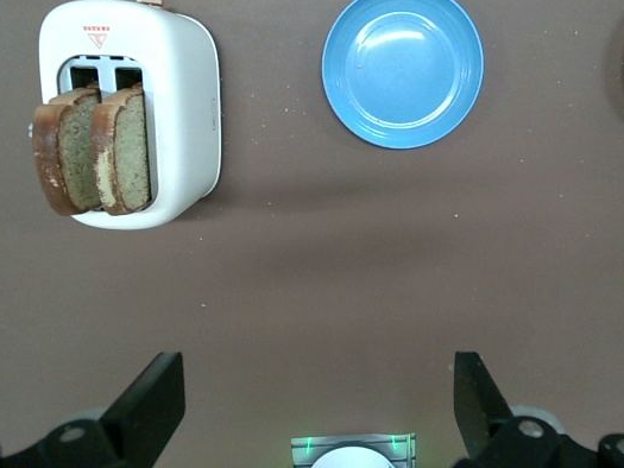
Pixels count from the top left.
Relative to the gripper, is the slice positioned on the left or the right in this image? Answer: left
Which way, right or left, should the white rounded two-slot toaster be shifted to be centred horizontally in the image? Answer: right
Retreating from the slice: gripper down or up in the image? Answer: down
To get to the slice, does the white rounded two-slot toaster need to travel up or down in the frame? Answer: down
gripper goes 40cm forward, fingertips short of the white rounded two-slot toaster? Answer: no
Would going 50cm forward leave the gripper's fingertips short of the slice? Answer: no
